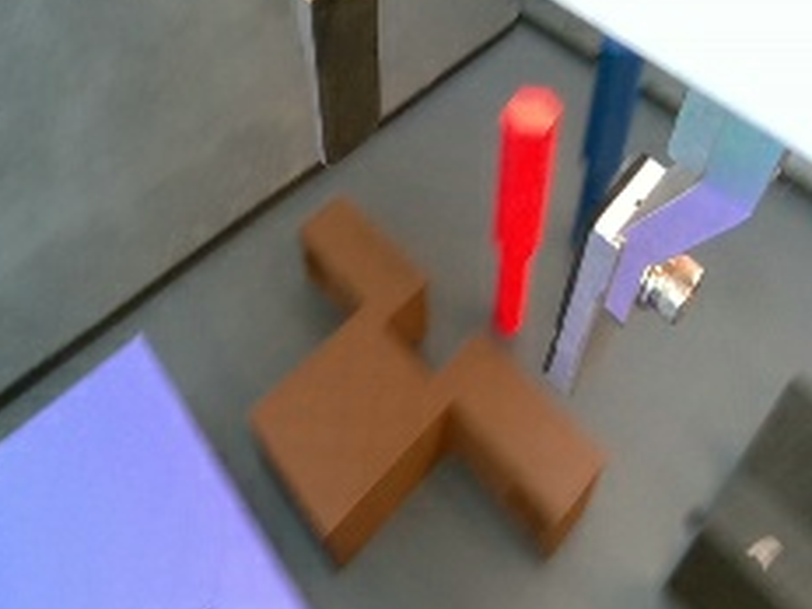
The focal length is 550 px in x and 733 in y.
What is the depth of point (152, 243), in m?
0.313
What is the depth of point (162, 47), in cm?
31.3
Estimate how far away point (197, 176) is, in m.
0.324
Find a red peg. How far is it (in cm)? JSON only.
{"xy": [530, 124], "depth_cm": 22.1}
